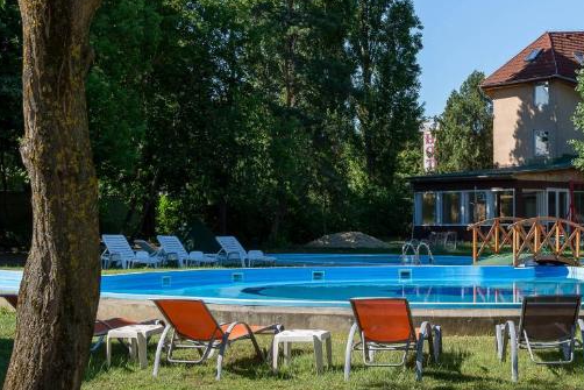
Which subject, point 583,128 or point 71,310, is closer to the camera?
point 71,310

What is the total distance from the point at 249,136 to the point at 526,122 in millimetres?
15962

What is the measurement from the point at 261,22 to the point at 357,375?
97.2 ft

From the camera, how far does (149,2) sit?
31.1 meters

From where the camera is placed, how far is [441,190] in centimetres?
3808

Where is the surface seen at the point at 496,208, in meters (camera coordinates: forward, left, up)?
(35.83, -8.58, -0.60)

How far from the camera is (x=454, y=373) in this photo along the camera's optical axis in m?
8.99

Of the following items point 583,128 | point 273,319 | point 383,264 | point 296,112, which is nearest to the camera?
point 273,319

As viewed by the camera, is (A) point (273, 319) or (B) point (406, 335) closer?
(B) point (406, 335)

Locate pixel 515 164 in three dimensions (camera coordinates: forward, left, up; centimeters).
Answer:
(4193, -1107, 148)

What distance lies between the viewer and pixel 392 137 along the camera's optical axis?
1660 inches

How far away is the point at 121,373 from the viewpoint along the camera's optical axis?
9.44m

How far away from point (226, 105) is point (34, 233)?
91.1ft

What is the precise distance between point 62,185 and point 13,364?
3.51 feet

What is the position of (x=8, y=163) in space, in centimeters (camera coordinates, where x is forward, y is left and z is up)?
(3037, 946, 110)

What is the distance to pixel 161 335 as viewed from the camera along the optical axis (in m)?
9.88

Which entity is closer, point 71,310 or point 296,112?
point 71,310

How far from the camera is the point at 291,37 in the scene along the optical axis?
39.2 m

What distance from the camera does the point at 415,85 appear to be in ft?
140

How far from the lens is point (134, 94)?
29.2 metres

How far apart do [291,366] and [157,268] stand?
16.3m

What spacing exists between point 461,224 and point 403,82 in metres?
8.51

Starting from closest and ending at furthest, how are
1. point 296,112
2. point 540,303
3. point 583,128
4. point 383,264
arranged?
point 540,303, point 383,264, point 583,128, point 296,112
